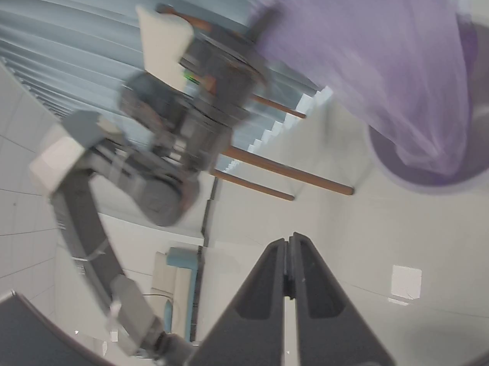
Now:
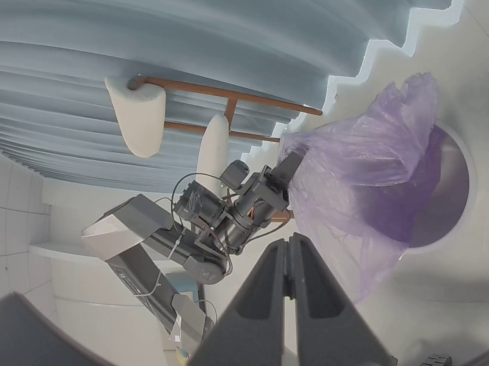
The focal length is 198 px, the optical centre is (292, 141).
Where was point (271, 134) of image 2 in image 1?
[296, 107]
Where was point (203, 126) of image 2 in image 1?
hidden
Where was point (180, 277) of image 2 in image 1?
[182, 253]
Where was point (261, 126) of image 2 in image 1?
[286, 97]
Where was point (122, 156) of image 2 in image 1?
hidden
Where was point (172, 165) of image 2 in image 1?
hidden
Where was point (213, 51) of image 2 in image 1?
out of view
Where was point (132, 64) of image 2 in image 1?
out of view
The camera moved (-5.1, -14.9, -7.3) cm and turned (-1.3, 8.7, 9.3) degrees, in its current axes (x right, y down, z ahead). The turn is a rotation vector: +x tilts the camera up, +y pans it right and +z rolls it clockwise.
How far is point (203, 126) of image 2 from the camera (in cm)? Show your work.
Same point in image 1: hidden, so can't triangulate
Depth ~ 88.3 cm
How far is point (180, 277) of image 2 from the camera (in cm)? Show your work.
Same point in image 1: (182, 253)
Lens distortion: too large to triangulate
Depth ~ 254.7 cm
